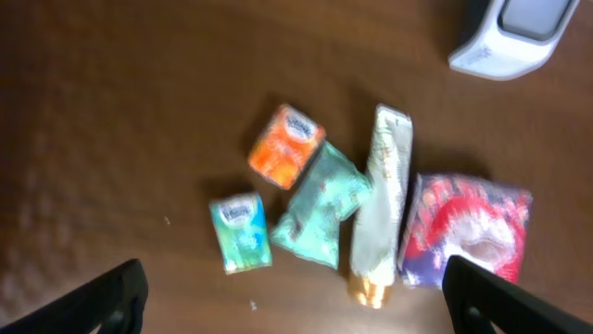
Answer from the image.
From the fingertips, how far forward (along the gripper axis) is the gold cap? 167 mm
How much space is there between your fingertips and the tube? 250 mm
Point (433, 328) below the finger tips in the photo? yes
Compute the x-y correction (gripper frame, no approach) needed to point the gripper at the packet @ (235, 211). 63 mm left / 106 mm down
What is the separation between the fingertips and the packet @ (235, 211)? 226 mm
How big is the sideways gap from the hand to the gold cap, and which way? 83 mm right
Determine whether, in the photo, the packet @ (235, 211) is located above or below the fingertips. above
